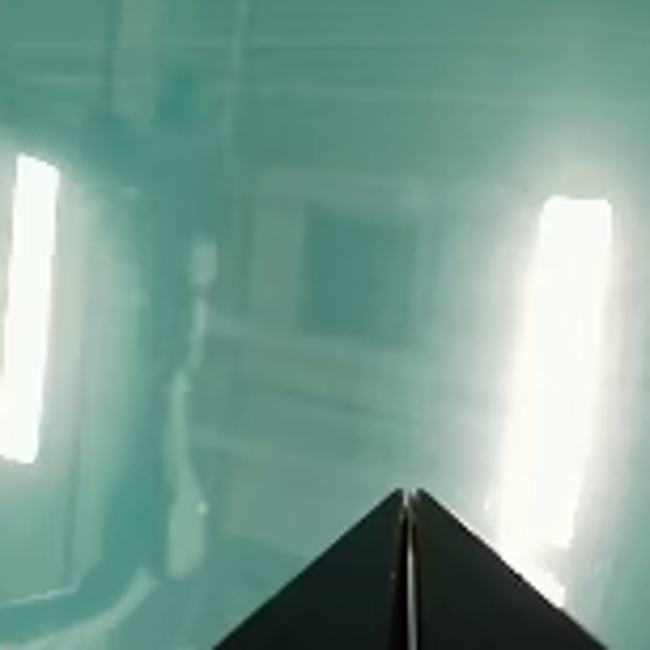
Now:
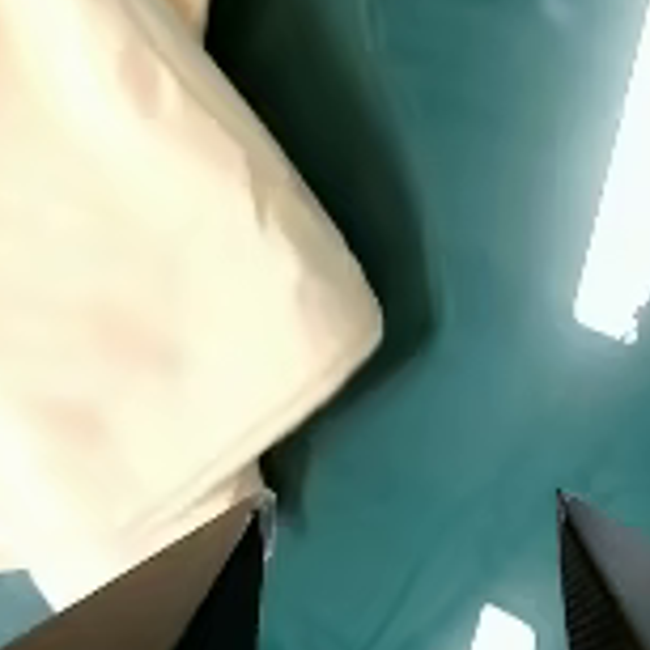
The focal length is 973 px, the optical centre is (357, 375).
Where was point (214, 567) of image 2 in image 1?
on the gripper
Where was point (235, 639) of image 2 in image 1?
on the gripper
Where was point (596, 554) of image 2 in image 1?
on the gripper
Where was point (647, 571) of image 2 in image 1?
on the gripper
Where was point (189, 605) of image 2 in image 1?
on the gripper
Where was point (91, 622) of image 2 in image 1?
on the gripper
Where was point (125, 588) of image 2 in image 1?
on the gripper
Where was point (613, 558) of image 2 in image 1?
on the gripper
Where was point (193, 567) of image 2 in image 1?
on the gripper
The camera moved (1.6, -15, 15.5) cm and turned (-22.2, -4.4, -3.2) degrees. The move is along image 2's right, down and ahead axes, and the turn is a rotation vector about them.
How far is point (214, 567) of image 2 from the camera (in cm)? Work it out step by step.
Same point in image 1: it moves with the camera, so can't triangulate
Depth: about 13.4 cm
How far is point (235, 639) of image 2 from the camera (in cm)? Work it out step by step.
Same point in image 1: it moves with the camera, so can't triangulate
Depth: about 14.7 cm
